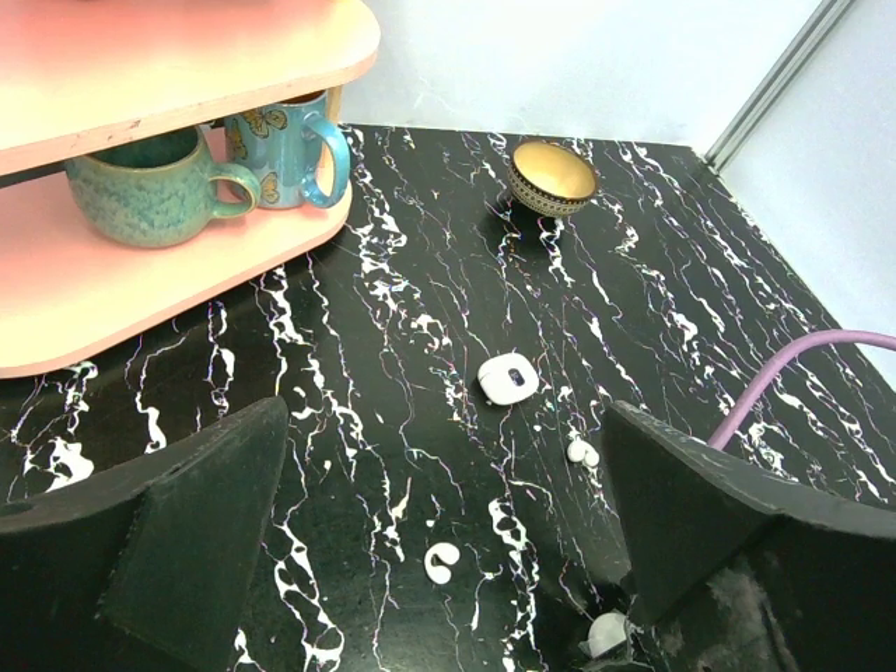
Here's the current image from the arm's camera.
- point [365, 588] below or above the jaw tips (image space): below
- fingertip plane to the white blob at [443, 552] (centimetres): 6
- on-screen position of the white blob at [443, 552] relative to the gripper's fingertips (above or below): below
